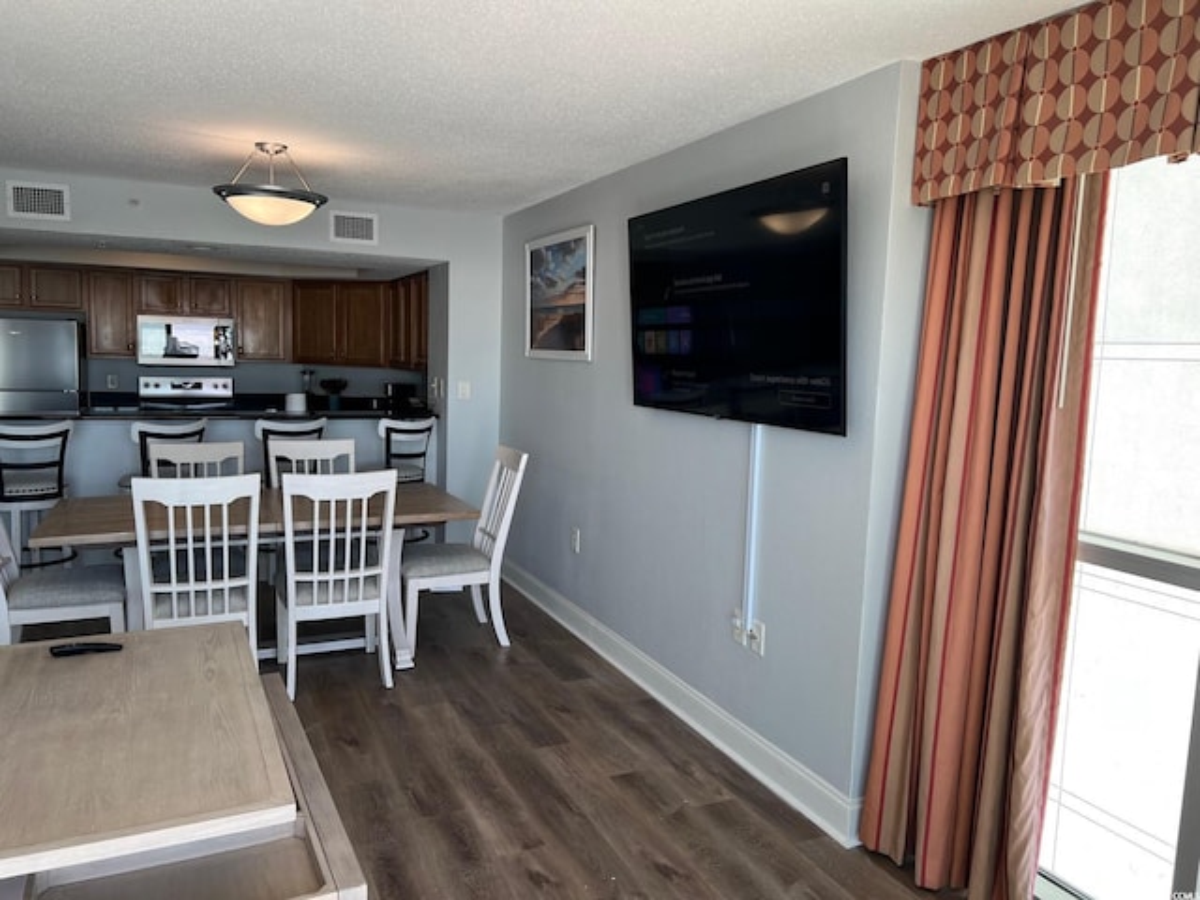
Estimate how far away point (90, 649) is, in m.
1.911
